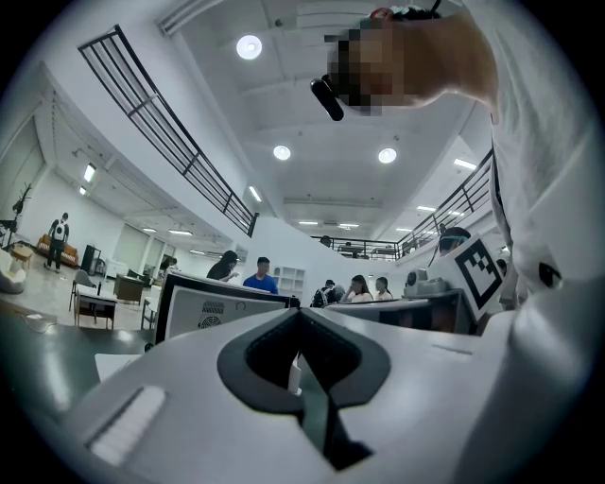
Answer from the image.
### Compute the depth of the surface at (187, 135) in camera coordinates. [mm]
approximately 2139 mm

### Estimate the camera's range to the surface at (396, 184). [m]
approximately 5.106 m

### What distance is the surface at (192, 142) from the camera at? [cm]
approximately 230.0 cm

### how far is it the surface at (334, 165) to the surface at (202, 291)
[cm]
approximately 579.6 cm

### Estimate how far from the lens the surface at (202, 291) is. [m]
approximately 0.317 m

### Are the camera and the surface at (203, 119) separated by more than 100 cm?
yes

